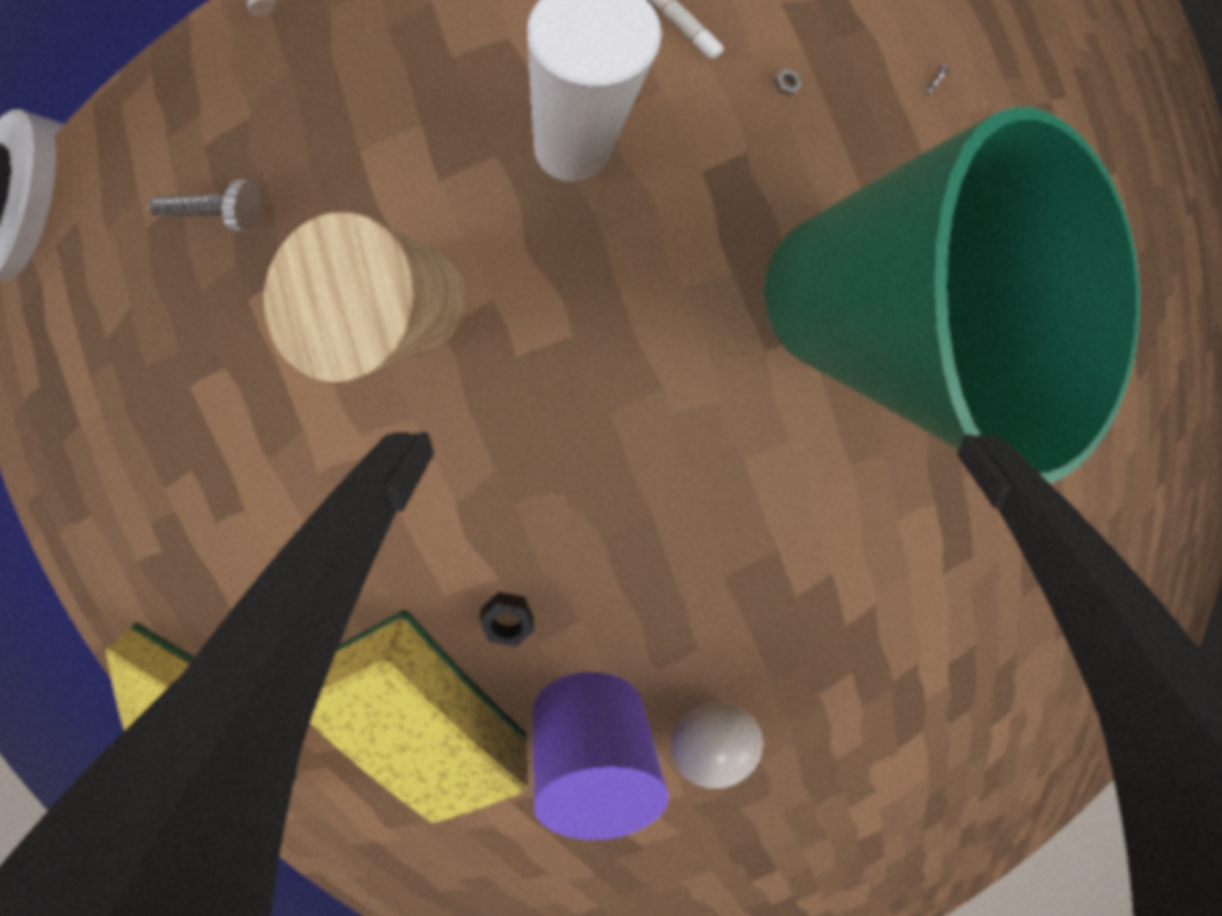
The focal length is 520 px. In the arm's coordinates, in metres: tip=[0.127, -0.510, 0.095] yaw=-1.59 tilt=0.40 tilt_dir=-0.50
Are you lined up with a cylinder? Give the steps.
Cylinder: at (359, 297)
Going straight down, the gripper lands at: (623, 372)
Gap right in the picture ≈ -0.069 m
Gap up in the picture ≈ 0.028 m
Picture right, in the arm's axes = (cos(yaw), sin(yaw)) = (cos(-1.59), sin(-1.59)) = (-0.019, -1.000)
Picture up, in the arm's axes = (-sin(yaw), cos(yaw)) = (1.000, -0.019)
Move = gap right × picture right + gap up × picture up = -0.069 × (-0.019, -1.000) + 0.028 × (1.000, -0.019) = (0.029, 0.068) m
Target = tip + move = (0.127, -0.510) + (0.029, 0.068) = (0.156, -0.442) m
Distance to move = √(0.029² + 0.068²) = 0.074 m
Lined up (within 0.02 m)? 0.074 ≥ 0.02, so no
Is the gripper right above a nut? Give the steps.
Nut: at (507, 631)
Going straight down, the gripper lands at: (623, 372)
Gap right in the picture ≈ -0.050 m
Gap up in the picture ≈ -0.103 m
Picture right, in the arm's axes = (cos(yaw), sin(yaw)) = (cos(-1.59), sin(-1.59)) = (-0.019, -1.000)
Picture up, in the arm's axes = (-sin(yaw), cos(yaw)) = (1.000, -0.019)
Move = gap right × picture right + gap up × picture up = -0.050 × (-0.019, -1.000) + (-0.103) × (1.000, -0.019) = (-0.102, 0.052) m
Target = tip + move = (0.127, -0.510) + (-0.102, 0.052) = (0.025, -0.458) m
Distance to move = √((-0.102)² + 0.052²) = 0.114 m
Lined up (within 0.02 m)? 0.114 ≥ 0.02, so no
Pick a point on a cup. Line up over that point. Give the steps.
Cup: at (1005, 291)
Going straight down, the gripper lands at: (623, 372)
Gap right in the picture ≈ 0.118 m
Gap up in the picture ≈ 0.035 m
Picture right, in the arm's axes = (cos(yaw), sin(yaw)) = (cos(-1.59), sin(-1.59)) = (-0.019, -1.000)
Picture up, in the arm's axes = (-sin(yaw), cos(yaw)) = (1.000, -0.019)
Move = gap right × picture right + gap up × picture up = 0.118 × (-0.019, -1.000) + 0.035 × (1.000, -0.019) = (0.033, -0.119) m
Target = tip + move = (0.127, -0.510) + (0.033, -0.119) = (0.160, -0.629) m
Distance to move = √(0.033² + (-0.119)²) = 0.123 m
Already lined up (within 0.02 m)? 0.123 ≥ 0.02, so no
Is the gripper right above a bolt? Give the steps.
Bolt: at (235, 207)
Going straight down, the gripper lands at: (623, 372)
Gap right in the picture ≈ -0.141 m
Gap up in the picture ≈ 0.065 m
Picture right, in the arm's axes = (cos(yaw), sin(yaw)) = (cos(-1.59), sin(-1.59)) = (-0.019, -1.000)
Picture up, in the arm's axes = (-sin(yaw), cos(yaw)) = (1.000, -0.019)
Move = gap right × picture right + gap up × picture up = -0.141 × (-0.019, -1.000) + 0.065 × (1.000, -0.019) = (0.068, 0.140) m
Target = tip + move = (0.127, -0.510) + (0.068, 0.140) = (0.195, -0.370) m
Distance to move = √(0.068² + 0.140²) = 0.156 m
Lined up (within 0.02 m)? 0.156 ≥ 0.02, so no
